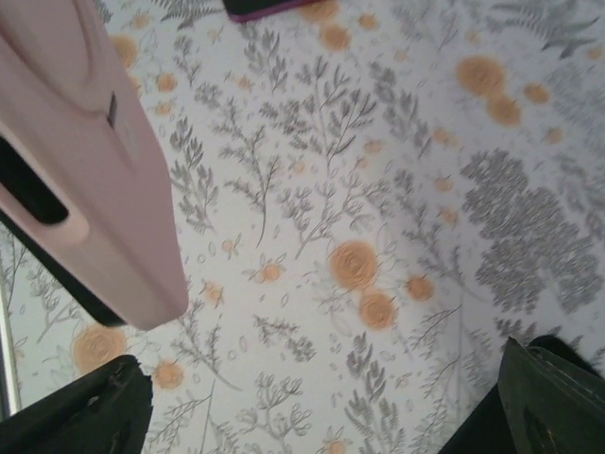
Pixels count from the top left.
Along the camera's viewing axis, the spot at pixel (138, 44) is 0.39 metres out.
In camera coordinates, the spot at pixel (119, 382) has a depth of 0.09 metres.
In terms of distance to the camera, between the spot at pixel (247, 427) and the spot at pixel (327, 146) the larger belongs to the spot at pixel (327, 146).
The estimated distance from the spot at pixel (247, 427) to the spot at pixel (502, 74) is 0.38 metres.
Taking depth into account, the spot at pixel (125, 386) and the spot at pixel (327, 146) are 0.29 metres apart.
